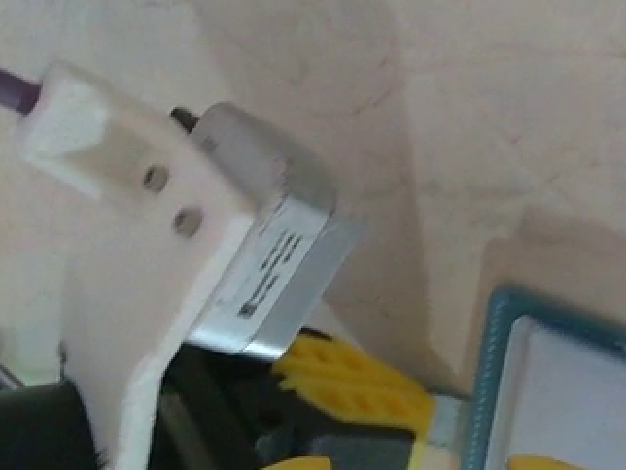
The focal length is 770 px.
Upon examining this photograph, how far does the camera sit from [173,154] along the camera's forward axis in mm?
153

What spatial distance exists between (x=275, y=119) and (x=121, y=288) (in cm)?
12.1

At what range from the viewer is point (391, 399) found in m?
0.221

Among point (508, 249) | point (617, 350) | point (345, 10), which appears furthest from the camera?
point (345, 10)

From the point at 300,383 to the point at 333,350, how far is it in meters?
0.034

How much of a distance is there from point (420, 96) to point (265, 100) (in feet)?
0.219

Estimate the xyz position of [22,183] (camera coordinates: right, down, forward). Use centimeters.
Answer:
(-14.5, -2.6, 40.3)

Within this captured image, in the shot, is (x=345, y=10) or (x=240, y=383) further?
(x=345, y=10)

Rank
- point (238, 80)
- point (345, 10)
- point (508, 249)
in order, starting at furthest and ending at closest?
1. point (238, 80)
2. point (345, 10)
3. point (508, 249)

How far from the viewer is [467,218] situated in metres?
0.223

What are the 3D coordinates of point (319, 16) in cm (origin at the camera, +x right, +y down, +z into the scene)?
(0.3, -7.1, 24.5)

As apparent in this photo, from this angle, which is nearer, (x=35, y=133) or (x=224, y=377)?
(x=35, y=133)

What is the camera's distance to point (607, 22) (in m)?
0.181

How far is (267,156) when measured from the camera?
14.7 centimetres

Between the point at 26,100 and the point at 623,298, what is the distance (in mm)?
149

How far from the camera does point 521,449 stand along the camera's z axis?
21.5cm

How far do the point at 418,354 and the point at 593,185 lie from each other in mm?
85

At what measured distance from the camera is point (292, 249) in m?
0.154

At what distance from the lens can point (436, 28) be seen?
0.709 ft

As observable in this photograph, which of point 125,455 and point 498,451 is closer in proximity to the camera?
point 125,455

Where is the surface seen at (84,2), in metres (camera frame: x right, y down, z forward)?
(-0.096, -0.098, 0.332)

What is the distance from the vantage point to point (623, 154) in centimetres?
18.6

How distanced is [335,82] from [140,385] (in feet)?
0.414
